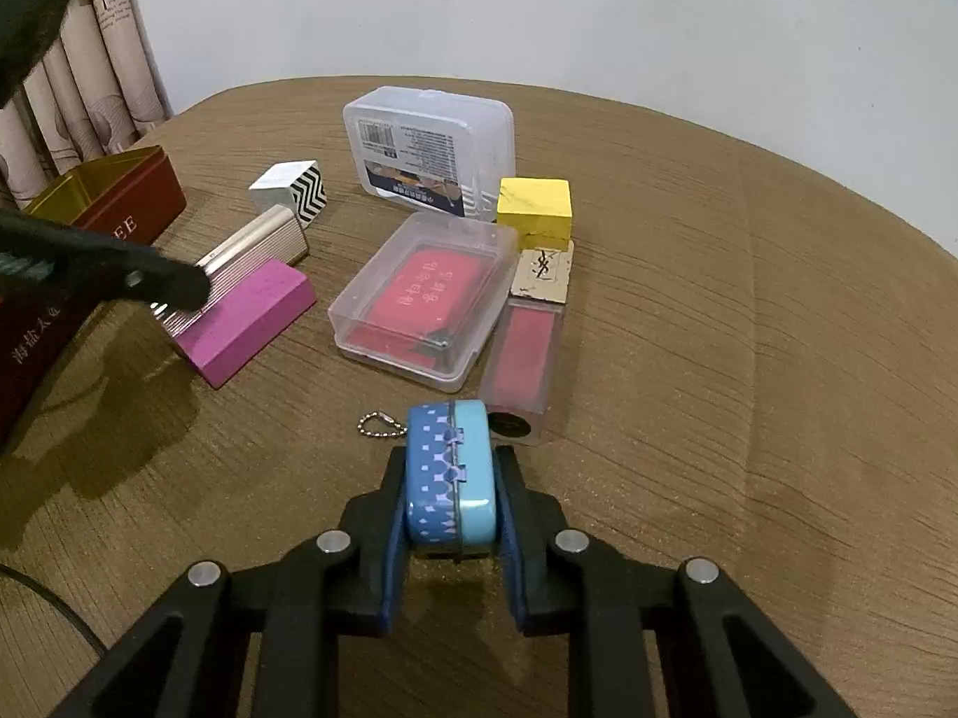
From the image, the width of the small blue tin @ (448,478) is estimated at 0.022 meters.
